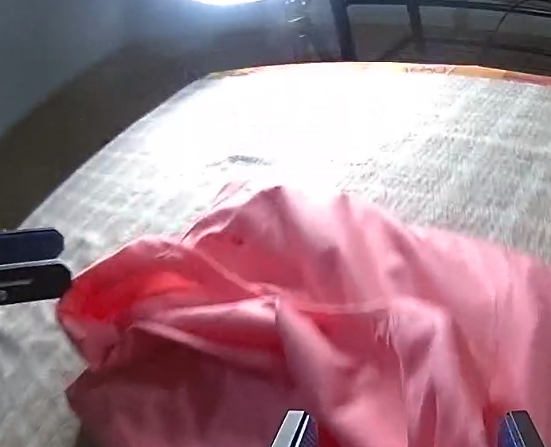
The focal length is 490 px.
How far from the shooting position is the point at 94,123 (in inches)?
67.29

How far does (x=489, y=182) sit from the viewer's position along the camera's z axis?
30.9 centimetres

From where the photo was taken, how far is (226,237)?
294 millimetres

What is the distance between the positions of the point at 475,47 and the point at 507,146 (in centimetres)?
94.9

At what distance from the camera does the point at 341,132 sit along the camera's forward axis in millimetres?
424

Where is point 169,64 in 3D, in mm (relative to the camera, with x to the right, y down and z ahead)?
(-448, -634, 1866)

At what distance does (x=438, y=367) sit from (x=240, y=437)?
10.3cm

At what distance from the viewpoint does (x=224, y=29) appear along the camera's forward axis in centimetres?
197.4

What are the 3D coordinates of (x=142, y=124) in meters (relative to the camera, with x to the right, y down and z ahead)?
(-0.187, -0.138, 0.652)

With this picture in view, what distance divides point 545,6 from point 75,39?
2.18m

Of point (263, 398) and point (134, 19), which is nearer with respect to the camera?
point (263, 398)

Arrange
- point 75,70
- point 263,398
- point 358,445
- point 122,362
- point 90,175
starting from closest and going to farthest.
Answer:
1. point 358,445
2. point 263,398
3. point 122,362
4. point 90,175
5. point 75,70

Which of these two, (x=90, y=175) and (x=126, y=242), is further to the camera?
(x=90, y=175)

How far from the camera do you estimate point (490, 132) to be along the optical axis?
35.2 centimetres

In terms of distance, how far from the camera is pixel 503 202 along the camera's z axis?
0.29 metres

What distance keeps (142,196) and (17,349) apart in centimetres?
19.2

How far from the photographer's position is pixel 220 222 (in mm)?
303

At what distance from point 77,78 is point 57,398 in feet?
7.76

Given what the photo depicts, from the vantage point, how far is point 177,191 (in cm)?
45.8

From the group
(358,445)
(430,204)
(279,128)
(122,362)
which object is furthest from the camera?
(279,128)

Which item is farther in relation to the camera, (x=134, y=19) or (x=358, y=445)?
(x=134, y=19)

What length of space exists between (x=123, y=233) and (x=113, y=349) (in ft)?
0.68

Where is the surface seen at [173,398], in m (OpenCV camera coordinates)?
(-0.056, 0.086, 0.236)
